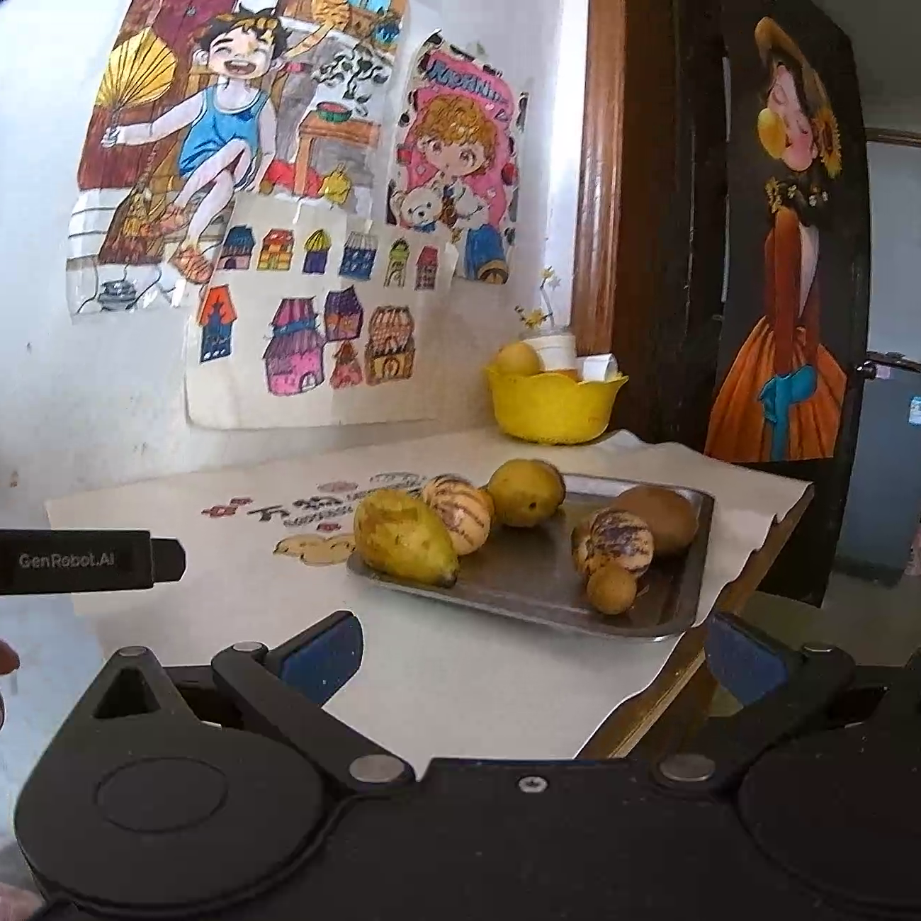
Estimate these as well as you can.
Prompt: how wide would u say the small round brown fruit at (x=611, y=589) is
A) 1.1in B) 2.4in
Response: A) 1.1in

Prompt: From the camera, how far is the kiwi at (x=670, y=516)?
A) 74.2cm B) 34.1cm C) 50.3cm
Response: B) 34.1cm

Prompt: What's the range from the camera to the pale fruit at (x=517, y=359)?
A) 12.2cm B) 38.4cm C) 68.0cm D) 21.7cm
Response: C) 68.0cm

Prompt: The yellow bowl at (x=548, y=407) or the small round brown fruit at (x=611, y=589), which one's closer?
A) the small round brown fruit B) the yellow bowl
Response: A) the small round brown fruit

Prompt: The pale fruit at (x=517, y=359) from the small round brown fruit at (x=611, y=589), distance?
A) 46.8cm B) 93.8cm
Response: A) 46.8cm

